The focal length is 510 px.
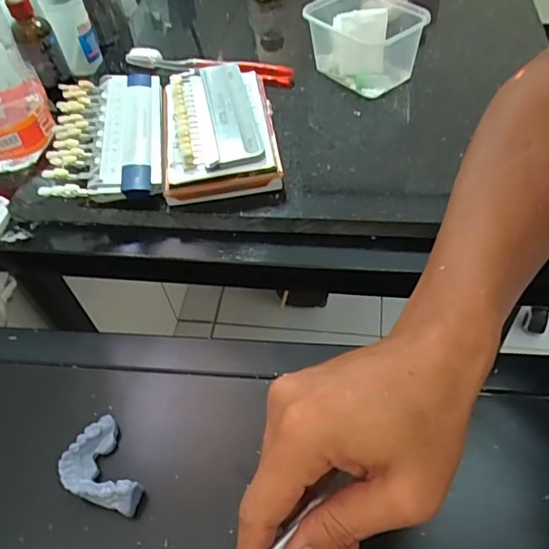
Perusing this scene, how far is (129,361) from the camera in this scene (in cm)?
40.2

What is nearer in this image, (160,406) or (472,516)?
(472,516)

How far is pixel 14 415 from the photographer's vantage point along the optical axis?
385mm

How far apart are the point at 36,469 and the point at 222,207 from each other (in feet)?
0.781

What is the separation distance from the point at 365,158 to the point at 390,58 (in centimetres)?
11.2

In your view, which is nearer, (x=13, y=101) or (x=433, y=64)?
(x=13, y=101)

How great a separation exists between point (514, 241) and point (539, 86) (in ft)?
0.388

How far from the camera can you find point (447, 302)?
10.68 inches

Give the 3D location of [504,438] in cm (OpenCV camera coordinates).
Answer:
(15.6, 11.2, 34.5)

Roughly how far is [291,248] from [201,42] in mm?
817

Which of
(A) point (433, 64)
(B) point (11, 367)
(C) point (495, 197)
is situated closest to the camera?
(C) point (495, 197)

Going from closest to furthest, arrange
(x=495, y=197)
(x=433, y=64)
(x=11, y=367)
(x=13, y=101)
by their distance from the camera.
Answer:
(x=495, y=197), (x=11, y=367), (x=13, y=101), (x=433, y=64)

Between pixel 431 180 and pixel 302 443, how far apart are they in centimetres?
26.0

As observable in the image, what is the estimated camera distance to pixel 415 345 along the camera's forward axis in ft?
0.844

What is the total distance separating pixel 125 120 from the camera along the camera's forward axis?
463mm

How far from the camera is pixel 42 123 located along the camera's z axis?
487 millimetres

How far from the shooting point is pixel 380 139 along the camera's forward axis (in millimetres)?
442

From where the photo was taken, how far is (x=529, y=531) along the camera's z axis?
30.9 cm

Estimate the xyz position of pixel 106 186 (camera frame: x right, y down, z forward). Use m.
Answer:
(-0.134, -0.071, 0.406)

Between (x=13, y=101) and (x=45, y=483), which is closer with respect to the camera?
(x=45, y=483)

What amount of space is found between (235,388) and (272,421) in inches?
5.69

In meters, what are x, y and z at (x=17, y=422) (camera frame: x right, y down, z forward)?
(-0.193, 0.111, 0.382)

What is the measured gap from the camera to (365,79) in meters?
0.491
